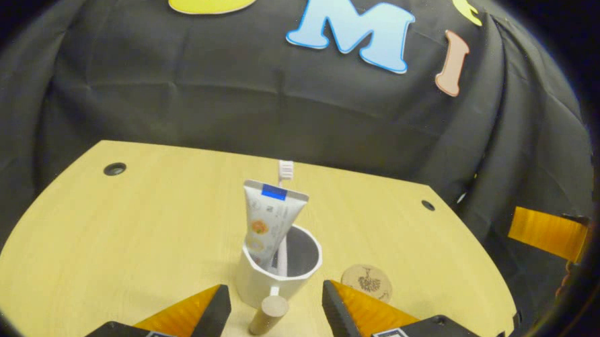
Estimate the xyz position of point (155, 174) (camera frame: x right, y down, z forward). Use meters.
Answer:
(-0.317, 0.008, 0.398)

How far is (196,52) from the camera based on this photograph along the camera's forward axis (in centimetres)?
44.8

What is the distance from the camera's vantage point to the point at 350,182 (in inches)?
23.82

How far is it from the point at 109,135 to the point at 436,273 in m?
1.02

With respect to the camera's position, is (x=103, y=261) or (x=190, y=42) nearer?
(x=103, y=261)

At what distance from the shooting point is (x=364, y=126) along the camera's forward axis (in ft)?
2.14

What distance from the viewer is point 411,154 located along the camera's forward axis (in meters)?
0.73

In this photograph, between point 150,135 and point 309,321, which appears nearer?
point 309,321

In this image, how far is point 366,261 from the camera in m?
0.34

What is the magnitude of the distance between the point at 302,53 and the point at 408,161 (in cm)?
55.7

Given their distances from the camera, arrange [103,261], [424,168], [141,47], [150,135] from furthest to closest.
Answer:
[424,168], [150,135], [141,47], [103,261]

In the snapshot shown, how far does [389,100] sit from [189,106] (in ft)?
1.99

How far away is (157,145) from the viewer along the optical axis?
20.50 inches

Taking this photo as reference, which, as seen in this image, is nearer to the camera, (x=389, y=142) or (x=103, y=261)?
(x=103, y=261)

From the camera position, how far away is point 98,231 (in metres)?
0.22

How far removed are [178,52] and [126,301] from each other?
2.070 ft

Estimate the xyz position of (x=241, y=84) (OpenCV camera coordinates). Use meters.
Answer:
(-0.149, -0.262, 0.524)

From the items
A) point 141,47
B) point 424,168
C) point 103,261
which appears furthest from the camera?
point 424,168

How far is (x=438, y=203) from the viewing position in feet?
2.19

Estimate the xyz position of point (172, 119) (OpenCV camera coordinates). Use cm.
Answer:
(-36.2, -17.5, 53.4)

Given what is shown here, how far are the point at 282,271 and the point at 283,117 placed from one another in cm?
49.4

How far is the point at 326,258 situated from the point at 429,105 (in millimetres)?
664

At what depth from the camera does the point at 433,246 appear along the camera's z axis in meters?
0.43
